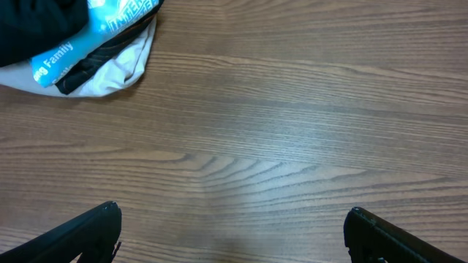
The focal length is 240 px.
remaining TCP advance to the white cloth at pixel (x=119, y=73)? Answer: 25.3 cm
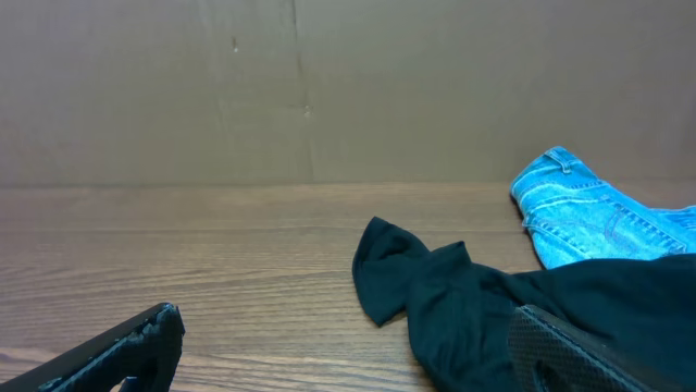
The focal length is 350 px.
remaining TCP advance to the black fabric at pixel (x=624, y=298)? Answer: 16.1 cm
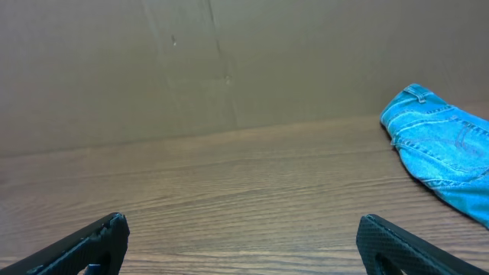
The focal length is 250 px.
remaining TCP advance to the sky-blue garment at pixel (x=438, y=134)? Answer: 30.0 cm
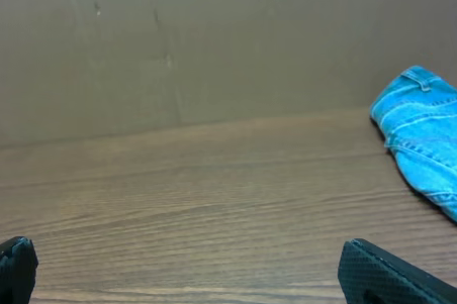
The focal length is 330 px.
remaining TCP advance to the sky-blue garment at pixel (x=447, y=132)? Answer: 29.7 cm
